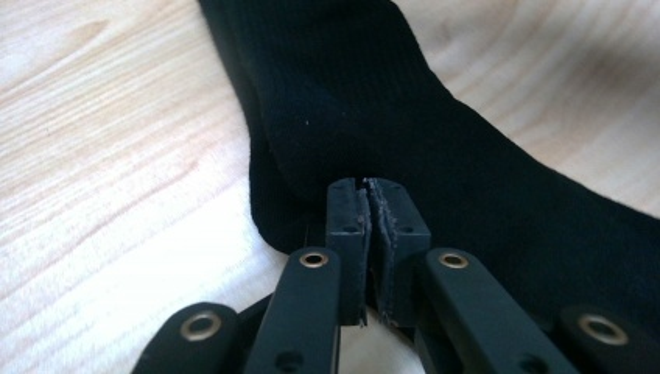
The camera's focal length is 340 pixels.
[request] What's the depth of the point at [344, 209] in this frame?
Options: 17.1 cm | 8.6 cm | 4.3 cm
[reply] 8.6 cm
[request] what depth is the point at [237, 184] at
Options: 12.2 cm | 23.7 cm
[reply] 12.2 cm
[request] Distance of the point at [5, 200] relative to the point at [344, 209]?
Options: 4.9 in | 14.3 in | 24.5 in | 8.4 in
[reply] 4.9 in
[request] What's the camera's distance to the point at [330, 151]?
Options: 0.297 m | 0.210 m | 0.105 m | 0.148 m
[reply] 0.105 m
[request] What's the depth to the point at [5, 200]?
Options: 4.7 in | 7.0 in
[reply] 4.7 in
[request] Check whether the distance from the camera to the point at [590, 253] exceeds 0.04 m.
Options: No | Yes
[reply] Yes
